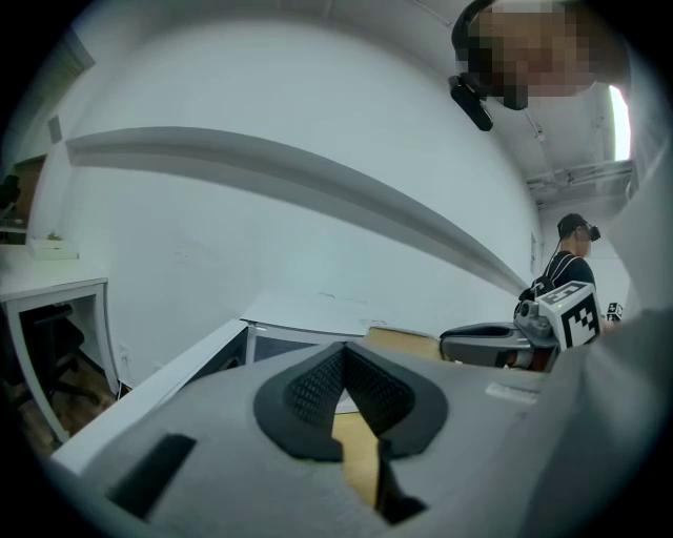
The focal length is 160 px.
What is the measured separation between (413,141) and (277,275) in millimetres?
895

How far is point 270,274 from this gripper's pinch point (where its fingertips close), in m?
0.577

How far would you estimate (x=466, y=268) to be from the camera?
940mm

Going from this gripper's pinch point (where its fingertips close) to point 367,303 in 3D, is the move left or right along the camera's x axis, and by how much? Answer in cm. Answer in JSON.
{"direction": "right", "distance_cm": 12.8}

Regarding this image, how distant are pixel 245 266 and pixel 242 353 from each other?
44.8 centimetres

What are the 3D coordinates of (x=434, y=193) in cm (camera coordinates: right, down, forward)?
(45.5, -35.5, 64.5)

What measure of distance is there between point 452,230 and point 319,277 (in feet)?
2.492

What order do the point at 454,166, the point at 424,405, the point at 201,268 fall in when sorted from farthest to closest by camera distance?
the point at 454,166, the point at 201,268, the point at 424,405

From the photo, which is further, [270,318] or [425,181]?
[425,181]

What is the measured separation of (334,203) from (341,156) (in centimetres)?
20.3

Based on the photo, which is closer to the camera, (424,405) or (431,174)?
(424,405)

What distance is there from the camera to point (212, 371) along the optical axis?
0.128 m

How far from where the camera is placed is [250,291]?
0.591 m

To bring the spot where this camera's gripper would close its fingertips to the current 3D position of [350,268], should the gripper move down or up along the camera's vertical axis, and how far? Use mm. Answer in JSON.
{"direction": "up", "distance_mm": 54}

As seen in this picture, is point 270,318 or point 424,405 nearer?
point 424,405

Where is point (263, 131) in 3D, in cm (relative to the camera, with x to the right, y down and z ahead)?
(-26.7, -48.7, 42.8)

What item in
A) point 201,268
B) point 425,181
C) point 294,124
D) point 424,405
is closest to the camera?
point 424,405

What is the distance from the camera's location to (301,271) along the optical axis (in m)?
0.645

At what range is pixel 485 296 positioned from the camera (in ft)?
3.446

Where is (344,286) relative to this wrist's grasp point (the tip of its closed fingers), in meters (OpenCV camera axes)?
(0.017, 0.026, 0.590)

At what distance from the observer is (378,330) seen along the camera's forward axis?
26.7 cm

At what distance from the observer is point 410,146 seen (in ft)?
1.971

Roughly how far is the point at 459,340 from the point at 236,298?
0.703 meters

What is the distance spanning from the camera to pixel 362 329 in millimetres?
343

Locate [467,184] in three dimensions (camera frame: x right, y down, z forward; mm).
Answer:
(769, -505, 729)

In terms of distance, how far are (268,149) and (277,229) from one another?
31.9 cm

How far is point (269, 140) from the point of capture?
439mm
